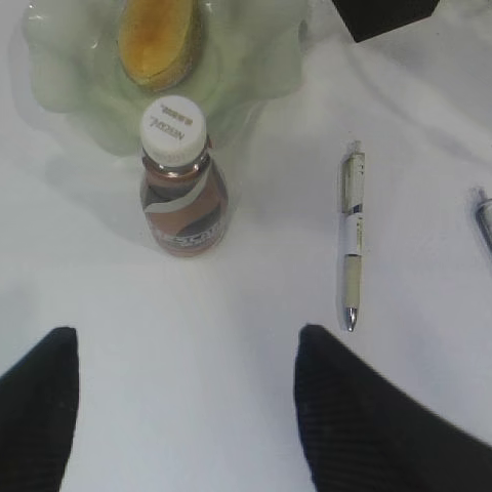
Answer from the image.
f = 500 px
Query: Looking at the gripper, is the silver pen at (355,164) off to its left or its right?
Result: Right
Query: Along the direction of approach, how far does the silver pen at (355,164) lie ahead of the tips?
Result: 28.6 cm
